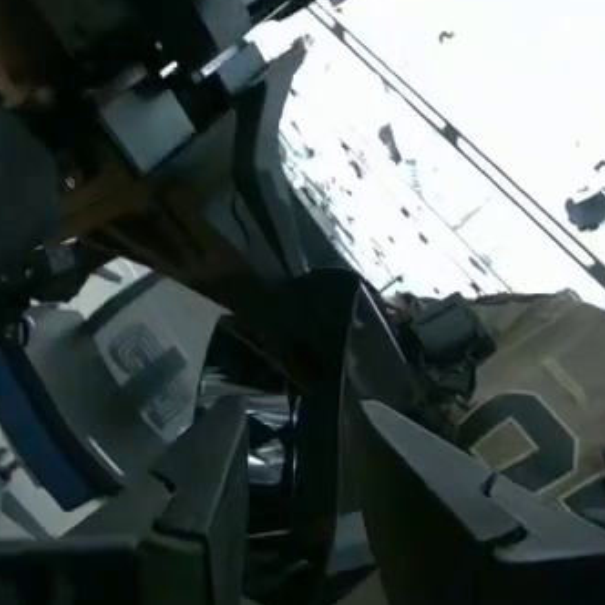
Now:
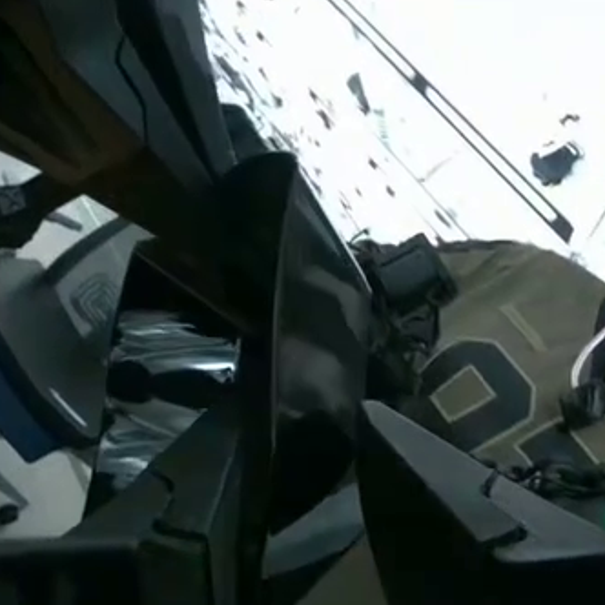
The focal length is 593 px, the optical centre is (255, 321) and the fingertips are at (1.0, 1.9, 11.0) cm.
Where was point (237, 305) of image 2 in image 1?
[303, 371]
